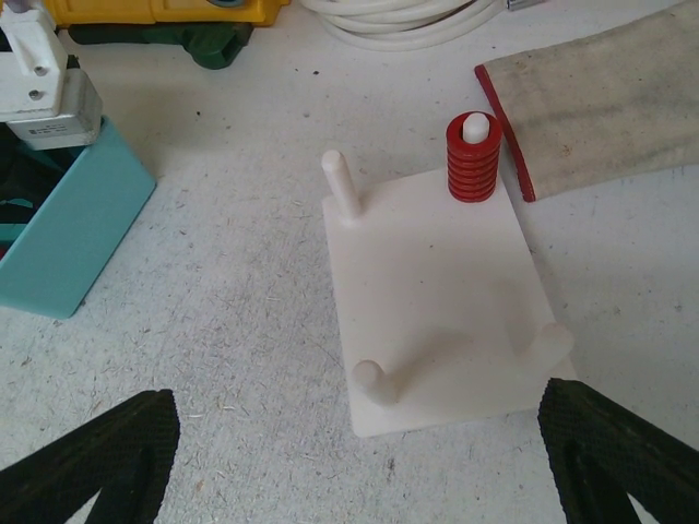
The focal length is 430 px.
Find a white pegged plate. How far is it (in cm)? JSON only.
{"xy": [437, 295], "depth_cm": 25.2}
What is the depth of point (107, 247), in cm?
32.2
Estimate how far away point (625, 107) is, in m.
0.276
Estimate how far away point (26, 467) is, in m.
0.060
